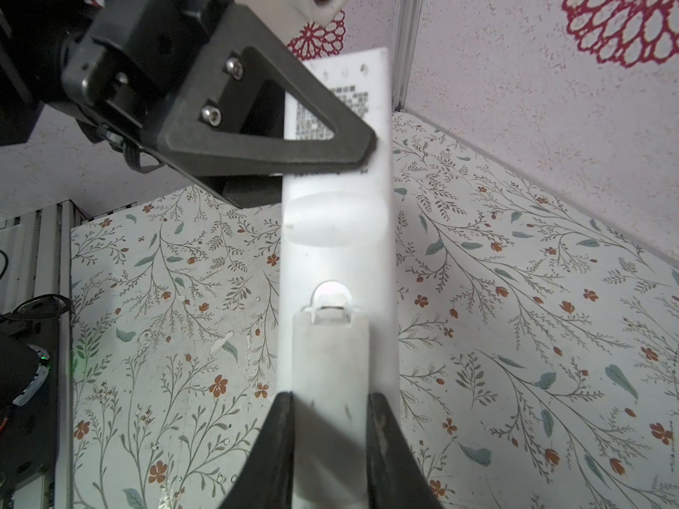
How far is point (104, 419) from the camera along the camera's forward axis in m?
0.276

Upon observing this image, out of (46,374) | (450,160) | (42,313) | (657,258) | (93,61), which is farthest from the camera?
(450,160)

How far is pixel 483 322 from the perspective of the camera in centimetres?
34.6

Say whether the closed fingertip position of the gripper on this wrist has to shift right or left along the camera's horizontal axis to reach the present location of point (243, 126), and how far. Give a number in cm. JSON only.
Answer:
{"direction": "left", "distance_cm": 4.3}

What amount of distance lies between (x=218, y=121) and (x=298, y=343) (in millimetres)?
89

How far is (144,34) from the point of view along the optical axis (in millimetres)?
98

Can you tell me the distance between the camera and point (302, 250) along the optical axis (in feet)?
0.374

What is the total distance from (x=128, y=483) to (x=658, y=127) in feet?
2.380

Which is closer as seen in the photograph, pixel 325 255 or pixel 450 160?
pixel 325 255

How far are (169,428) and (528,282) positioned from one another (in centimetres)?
44.2

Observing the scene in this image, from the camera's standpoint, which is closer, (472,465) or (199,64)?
(199,64)

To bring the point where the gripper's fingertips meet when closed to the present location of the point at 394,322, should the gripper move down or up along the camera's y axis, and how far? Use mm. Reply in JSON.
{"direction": "up", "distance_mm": 24}

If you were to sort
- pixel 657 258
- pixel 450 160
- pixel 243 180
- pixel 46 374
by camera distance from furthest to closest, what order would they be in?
pixel 450 160 > pixel 657 258 > pixel 46 374 > pixel 243 180

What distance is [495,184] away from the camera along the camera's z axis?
1.670 ft

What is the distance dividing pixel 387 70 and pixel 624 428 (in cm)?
37.1

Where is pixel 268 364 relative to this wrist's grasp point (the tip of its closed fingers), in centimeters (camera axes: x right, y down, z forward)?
(-7.4, 6.4, 21.6)

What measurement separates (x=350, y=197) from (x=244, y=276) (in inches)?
11.99

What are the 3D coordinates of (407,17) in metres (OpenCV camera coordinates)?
(0.146, -0.484, 0.612)

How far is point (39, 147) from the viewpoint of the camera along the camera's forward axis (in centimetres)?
41.8

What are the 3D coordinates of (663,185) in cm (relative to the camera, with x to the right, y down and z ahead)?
(46.0, -9.2, 41.5)

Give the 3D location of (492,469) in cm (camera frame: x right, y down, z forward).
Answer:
(13.4, 17.6, 25.8)

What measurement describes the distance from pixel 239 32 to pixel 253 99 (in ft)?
0.077

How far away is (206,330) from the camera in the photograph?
1.098 ft

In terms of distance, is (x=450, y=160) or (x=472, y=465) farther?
(x=450, y=160)

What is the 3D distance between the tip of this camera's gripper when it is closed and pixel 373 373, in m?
0.019

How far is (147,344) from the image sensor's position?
1.063 feet

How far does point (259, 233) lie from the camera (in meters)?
0.433
